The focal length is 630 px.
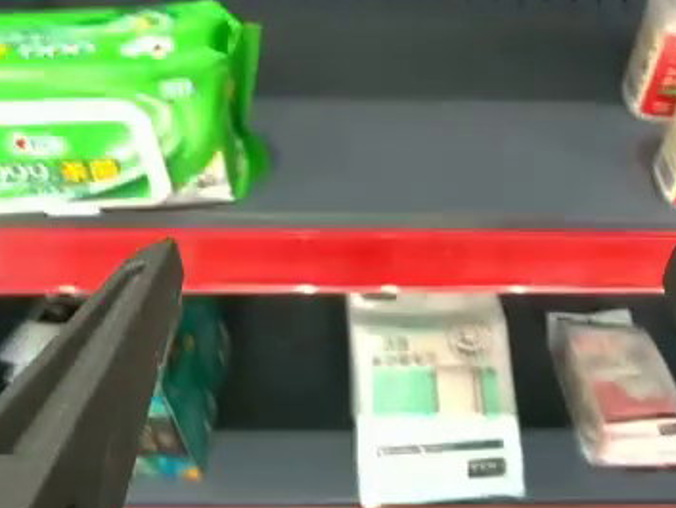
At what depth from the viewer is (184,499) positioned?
67.8 centimetres

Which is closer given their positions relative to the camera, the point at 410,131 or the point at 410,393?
the point at 410,131

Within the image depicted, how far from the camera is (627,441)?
0.660 meters

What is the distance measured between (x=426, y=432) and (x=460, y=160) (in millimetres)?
348

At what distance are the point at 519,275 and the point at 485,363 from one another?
32.6 centimetres

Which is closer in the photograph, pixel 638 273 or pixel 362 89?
pixel 638 273

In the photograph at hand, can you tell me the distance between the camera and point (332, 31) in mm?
567

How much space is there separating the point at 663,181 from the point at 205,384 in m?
0.504

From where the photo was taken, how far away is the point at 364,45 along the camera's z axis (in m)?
0.547

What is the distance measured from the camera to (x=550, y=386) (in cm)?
75.2

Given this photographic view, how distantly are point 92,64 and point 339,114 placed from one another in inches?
7.40

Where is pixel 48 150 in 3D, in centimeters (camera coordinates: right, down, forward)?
(-15.1, -5.4, 34.4)

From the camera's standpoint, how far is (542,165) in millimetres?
411

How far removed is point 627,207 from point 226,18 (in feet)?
0.834

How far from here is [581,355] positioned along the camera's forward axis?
73.3 cm

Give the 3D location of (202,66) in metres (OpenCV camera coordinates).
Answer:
(-0.066, -0.092, 0.321)

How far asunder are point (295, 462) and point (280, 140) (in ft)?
1.334

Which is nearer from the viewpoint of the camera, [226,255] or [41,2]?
[226,255]

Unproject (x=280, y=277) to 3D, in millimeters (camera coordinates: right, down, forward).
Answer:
(-34, 15, 390)

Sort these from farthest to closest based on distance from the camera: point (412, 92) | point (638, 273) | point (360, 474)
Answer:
point (360, 474)
point (412, 92)
point (638, 273)

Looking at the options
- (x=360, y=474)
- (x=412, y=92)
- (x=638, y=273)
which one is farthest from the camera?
(x=360, y=474)

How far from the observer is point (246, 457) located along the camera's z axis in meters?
0.709

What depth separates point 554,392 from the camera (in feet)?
2.453
